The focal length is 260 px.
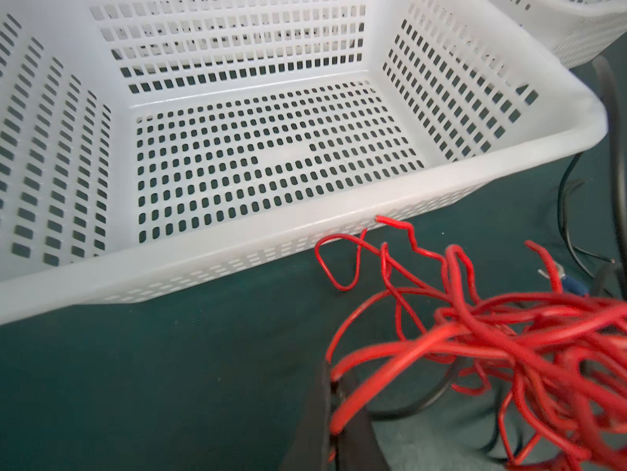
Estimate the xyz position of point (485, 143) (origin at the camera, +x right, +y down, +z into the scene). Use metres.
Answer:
(0.142, -0.071, 0.206)

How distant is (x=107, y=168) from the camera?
0.21 m

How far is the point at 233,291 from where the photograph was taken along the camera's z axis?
0.640 ft

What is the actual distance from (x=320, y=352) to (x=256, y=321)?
48 mm

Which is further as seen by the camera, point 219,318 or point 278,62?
point 278,62

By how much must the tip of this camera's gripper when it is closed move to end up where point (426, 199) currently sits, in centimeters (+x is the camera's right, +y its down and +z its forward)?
(4.5, -6.3, 1.7)

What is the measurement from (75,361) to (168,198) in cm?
11.7

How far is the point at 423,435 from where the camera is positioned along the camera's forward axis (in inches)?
6.16

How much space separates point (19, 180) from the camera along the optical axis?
146 mm

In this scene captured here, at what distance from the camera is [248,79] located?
276 mm

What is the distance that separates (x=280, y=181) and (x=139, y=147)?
0.13 metres

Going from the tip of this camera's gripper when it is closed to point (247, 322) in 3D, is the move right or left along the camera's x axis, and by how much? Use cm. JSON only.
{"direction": "left", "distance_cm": 4.9}

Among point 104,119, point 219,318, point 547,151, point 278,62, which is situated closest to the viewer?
point 547,151

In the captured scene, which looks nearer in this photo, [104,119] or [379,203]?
[379,203]

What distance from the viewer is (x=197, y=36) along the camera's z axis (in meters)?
0.24

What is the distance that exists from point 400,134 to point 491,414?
0.23m

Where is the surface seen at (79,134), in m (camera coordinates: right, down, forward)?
(-0.169, -0.069, 0.199)

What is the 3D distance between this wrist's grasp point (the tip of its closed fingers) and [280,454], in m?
0.09

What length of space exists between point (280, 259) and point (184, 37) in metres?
0.21

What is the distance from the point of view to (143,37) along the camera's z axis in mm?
230

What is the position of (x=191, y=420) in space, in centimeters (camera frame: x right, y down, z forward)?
(-6.9, 9.9, 15.9)

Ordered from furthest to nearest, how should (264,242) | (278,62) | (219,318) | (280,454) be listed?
(278,62) > (219,318) > (280,454) > (264,242)

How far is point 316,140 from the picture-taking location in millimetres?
259

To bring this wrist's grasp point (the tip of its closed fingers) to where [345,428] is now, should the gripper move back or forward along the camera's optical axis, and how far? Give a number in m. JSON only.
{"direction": "back", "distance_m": 0.026}

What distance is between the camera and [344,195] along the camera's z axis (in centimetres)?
10.7

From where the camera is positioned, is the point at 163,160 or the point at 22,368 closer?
the point at 22,368

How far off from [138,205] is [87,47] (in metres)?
0.13
